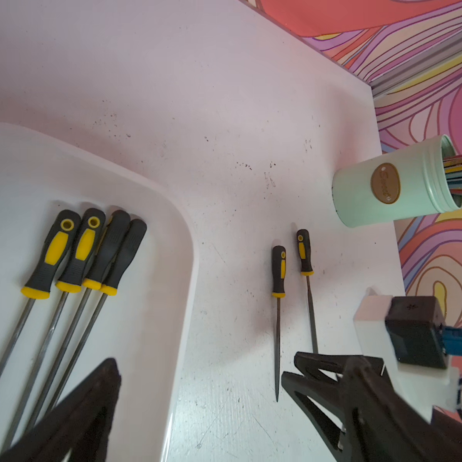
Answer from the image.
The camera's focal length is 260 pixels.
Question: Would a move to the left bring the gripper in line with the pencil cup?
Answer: Nope.

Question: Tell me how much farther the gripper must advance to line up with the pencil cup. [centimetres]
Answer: 30.3

